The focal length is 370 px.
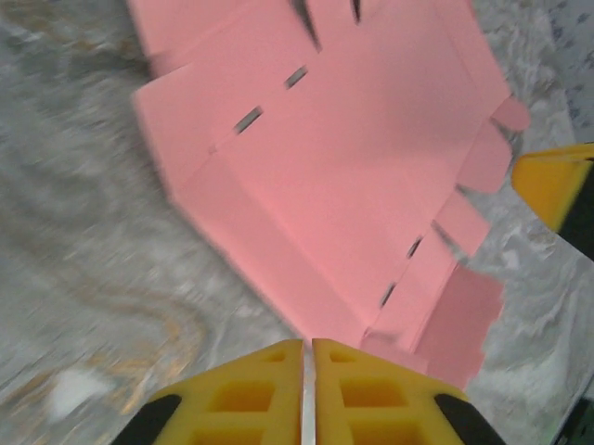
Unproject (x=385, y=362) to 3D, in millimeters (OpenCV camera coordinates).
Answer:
(17, 29, 74)

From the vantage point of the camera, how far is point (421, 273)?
0.895ft

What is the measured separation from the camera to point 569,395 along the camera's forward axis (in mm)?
411

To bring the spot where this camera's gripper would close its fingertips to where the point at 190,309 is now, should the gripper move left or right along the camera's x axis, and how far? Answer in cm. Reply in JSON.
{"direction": "left", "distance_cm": 5.4}

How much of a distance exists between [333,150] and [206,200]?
0.091 metres

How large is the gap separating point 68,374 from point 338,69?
220 millimetres

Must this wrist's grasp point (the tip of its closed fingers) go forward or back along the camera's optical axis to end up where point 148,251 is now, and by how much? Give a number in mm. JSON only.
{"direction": "forward", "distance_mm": 70}

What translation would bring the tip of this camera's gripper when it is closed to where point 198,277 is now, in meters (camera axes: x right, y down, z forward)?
(-0.051, -0.009, 0.083)

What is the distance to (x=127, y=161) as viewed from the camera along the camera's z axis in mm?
161

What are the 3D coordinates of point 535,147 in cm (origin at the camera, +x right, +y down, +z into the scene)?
(26.2, -8.4, 40.4)

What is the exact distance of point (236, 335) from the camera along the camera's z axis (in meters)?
0.185

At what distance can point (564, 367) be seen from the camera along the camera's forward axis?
0.408m

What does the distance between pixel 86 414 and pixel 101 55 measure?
15.1cm

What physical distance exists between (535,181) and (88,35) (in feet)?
0.712

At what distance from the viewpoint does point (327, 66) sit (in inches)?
9.14

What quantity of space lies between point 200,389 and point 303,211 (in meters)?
0.155

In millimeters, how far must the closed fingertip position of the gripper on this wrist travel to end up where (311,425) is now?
138

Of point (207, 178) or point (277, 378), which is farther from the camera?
point (207, 178)

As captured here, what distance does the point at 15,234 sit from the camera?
0.136 m

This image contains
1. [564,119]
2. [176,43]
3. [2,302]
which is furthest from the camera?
[564,119]

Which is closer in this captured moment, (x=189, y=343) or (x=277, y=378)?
(x=277, y=378)

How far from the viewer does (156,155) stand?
0.502ft

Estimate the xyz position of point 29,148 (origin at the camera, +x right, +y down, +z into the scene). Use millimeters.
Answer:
(-106, -29, 140)

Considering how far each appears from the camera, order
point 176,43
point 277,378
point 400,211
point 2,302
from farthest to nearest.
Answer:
point 400,211 > point 176,43 > point 2,302 > point 277,378

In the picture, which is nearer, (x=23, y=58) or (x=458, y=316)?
(x=23, y=58)

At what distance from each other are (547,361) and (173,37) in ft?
1.488

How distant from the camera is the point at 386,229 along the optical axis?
25.4 centimetres
